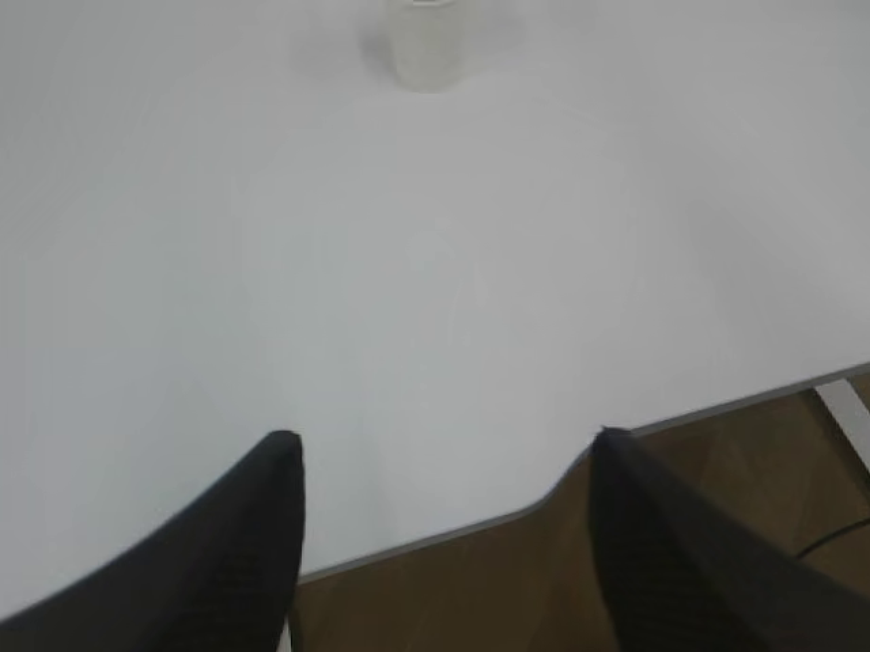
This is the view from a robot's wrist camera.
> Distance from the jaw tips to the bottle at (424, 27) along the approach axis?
That'd be 15.5 in.
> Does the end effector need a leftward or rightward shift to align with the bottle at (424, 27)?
The answer is left.
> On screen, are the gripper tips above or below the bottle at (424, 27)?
The gripper tips appear below the bottle at (424, 27) in the photo.
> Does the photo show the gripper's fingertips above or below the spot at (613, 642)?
The gripper's fingertips appear above the spot at (613, 642) in the photo.
